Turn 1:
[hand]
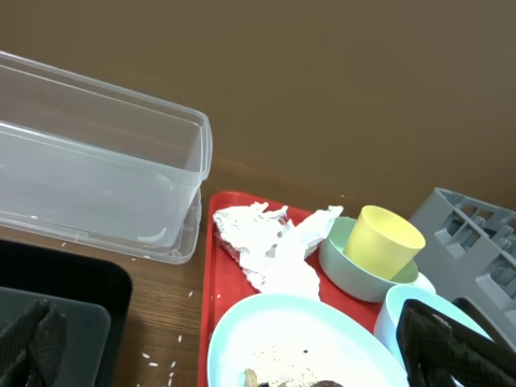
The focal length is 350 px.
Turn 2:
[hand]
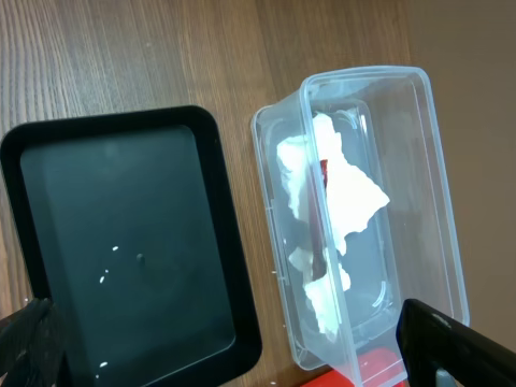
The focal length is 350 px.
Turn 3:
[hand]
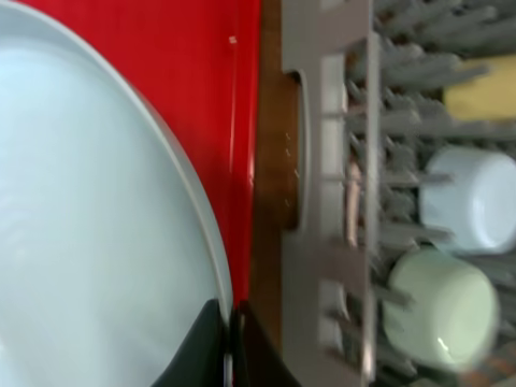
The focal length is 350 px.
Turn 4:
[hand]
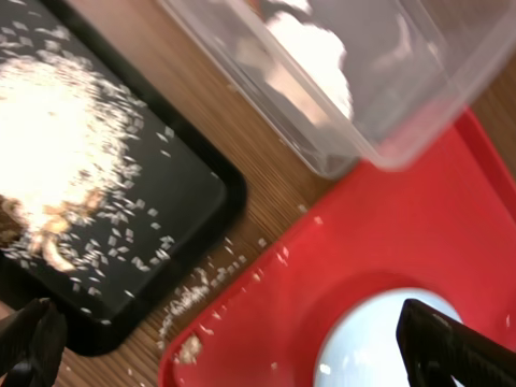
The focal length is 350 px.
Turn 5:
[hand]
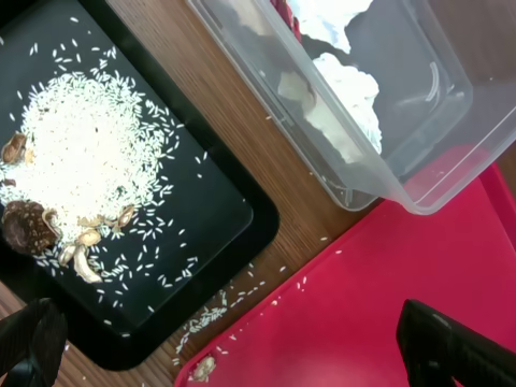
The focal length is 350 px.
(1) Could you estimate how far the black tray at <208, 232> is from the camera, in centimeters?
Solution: 31.3
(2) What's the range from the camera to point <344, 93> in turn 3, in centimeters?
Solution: 28.2
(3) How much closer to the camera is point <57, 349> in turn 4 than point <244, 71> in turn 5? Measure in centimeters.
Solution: 22.0
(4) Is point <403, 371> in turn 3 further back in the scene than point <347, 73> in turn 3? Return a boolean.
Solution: True
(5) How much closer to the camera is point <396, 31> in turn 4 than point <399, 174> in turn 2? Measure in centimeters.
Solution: 12.3
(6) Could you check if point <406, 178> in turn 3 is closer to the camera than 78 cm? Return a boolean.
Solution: True
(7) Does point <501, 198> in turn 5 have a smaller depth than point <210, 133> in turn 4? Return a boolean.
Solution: False
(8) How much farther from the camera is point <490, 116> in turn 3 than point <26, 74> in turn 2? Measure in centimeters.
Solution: 8.9
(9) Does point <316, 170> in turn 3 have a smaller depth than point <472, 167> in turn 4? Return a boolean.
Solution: True
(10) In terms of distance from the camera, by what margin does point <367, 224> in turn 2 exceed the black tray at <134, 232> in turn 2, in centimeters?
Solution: 15.6
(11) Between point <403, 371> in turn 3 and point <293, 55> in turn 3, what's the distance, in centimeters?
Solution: 33.6
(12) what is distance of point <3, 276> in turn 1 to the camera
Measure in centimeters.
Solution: 25.5
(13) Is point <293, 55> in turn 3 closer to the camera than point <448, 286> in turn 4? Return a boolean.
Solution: True
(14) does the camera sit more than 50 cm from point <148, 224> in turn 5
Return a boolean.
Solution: False
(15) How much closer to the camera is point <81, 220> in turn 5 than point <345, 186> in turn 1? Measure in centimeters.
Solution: 41.5
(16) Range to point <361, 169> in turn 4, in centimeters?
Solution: 35.4
